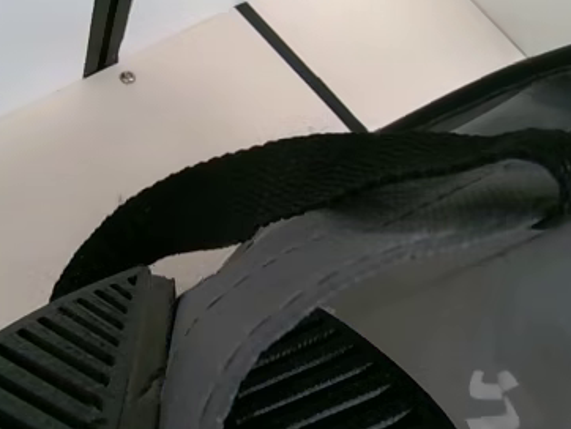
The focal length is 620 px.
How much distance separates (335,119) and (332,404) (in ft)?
1.849

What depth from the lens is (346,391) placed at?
91mm

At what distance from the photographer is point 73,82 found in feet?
1.749

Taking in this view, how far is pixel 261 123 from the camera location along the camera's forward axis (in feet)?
1.962

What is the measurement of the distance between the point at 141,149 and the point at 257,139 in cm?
11.5

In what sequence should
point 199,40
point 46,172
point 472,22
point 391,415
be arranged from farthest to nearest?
point 472,22 → point 199,40 → point 46,172 → point 391,415

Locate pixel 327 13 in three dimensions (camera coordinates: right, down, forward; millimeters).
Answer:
(45, -225, 701)

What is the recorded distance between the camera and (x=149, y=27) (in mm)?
557

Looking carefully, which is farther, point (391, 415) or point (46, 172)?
point (46, 172)

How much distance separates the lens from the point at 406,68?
0.708m

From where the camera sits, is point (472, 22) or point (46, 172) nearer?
point (46, 172)

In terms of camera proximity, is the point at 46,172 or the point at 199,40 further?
the point at 199,40

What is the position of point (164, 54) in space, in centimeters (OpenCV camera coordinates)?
(-11.7, -15.4, 59.0)

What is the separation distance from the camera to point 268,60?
0.637 meters

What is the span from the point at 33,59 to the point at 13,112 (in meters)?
0.059

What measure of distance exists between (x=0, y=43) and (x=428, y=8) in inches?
21.02

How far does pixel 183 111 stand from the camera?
0.568m

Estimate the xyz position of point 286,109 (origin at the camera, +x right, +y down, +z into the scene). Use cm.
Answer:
(0.0, -10.4, 61.7)

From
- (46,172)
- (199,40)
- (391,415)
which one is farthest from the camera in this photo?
(199,40)

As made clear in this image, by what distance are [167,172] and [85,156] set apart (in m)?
0.071

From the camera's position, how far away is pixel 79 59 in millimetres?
510

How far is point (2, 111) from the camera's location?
48.3 centimetres

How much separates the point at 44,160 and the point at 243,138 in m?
0.185
